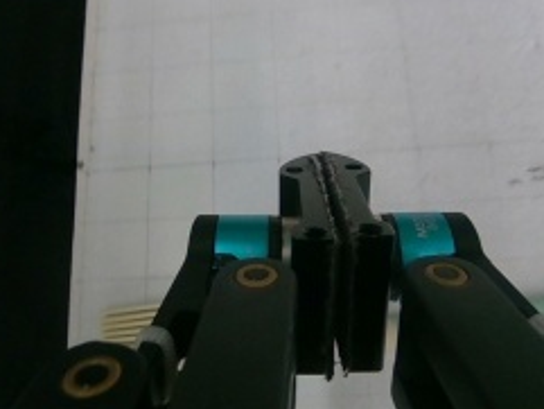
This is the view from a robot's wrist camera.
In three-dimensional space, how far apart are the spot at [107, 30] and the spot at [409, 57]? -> It's about 117 mm.
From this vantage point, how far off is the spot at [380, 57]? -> About 178 mm.
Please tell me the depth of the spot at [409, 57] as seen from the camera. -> That's 177 mm.
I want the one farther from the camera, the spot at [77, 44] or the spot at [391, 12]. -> Looks like the spot at [77, 44].
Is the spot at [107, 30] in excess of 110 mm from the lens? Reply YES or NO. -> YES.
